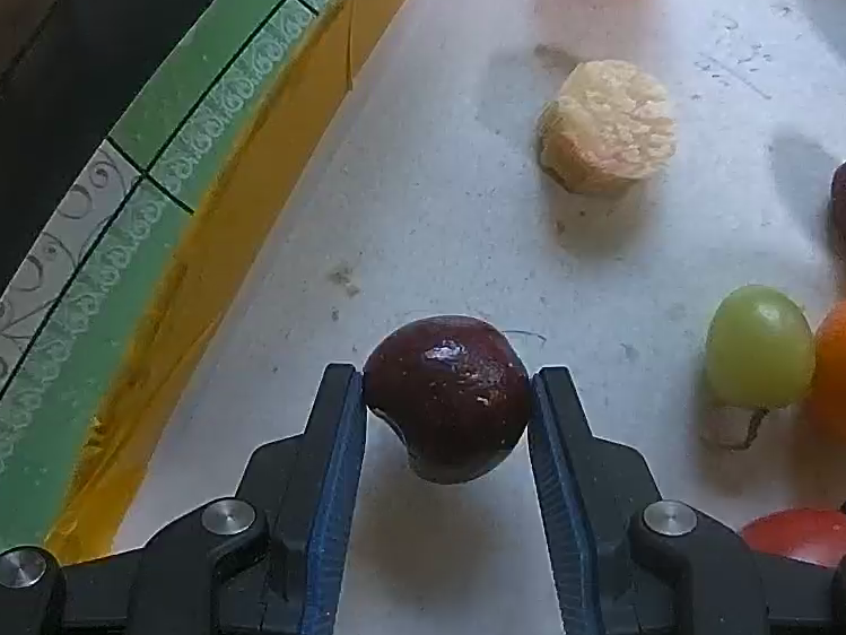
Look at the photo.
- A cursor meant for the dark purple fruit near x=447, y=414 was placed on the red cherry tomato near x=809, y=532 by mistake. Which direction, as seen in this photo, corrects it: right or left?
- Left
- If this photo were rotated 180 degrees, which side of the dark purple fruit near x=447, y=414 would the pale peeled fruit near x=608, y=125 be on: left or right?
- Left
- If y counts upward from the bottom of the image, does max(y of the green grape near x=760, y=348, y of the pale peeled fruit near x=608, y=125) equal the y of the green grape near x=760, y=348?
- No
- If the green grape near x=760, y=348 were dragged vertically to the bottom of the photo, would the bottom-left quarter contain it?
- No
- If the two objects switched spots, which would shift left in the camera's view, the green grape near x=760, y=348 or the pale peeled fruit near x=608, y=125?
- The green grape
